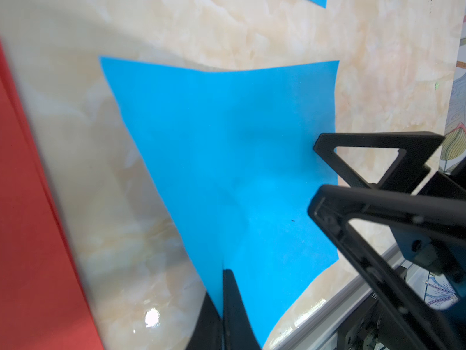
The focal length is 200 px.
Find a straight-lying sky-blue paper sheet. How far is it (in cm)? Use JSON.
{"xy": [224, 131], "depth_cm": 11.7}
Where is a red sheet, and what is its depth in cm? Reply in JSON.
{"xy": [17, 304], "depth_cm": 8.0}
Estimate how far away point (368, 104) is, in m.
0.21
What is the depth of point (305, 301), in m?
0.20
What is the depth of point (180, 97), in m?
0.10
